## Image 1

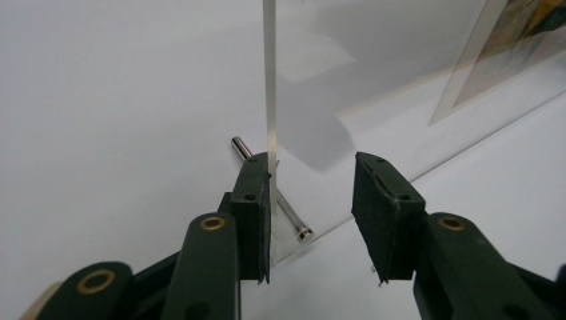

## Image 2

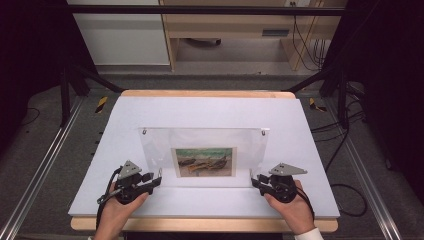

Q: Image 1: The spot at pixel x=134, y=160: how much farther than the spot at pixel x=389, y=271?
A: 7.6 centimetres
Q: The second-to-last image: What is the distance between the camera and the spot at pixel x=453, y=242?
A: 6.3 centimetres
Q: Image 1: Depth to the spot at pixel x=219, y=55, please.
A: 21.0 centimetres
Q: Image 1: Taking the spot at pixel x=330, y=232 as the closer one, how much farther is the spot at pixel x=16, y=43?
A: 5.6 centimetres
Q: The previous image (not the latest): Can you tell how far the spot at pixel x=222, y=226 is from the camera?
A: 6.9 centimetres
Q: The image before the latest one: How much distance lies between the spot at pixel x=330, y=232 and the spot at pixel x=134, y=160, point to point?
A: 10.8 centimetres
